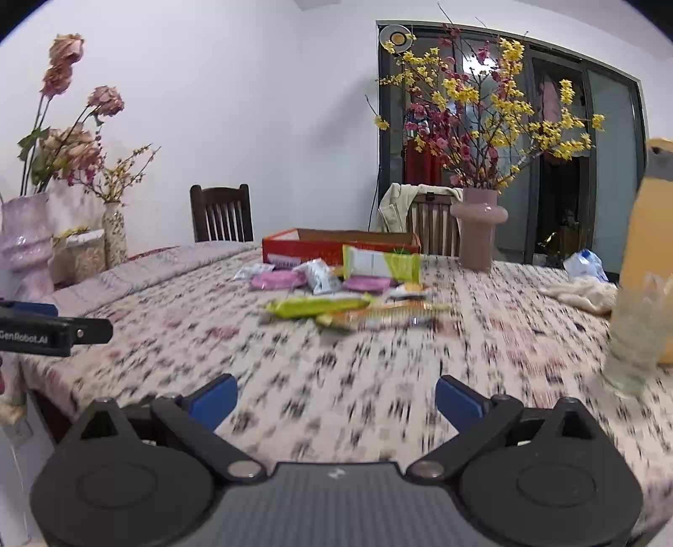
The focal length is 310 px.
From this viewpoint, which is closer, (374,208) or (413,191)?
(413,191)

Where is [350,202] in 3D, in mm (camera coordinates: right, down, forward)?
(87, -704, 2104)

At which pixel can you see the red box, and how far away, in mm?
(332,248), 602 mm

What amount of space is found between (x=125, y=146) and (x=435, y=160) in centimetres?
145.9

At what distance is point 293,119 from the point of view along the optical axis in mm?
1948

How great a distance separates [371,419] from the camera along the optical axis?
0.23 meters

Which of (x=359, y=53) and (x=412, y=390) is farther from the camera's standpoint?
(x=359, y=53)

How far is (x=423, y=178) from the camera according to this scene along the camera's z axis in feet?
5.04

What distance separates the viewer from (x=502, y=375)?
274mm

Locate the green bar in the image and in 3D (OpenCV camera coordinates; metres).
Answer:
(316, 305), at (-0.028, 0.003, 0.403)

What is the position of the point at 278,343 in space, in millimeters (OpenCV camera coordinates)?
(-66, 45, 343)

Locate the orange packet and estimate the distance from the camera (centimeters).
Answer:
[379, 318], 37.7 centimeters

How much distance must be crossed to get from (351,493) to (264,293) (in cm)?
48.7

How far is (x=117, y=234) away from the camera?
25.89 inches

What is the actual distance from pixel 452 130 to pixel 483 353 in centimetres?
58.5

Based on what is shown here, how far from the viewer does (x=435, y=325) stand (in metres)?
0.40

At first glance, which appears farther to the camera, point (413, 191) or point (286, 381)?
point (413, 191)

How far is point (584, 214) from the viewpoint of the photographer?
9.416 ft

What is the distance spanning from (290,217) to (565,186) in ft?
11.18

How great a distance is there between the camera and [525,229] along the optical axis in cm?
206.7
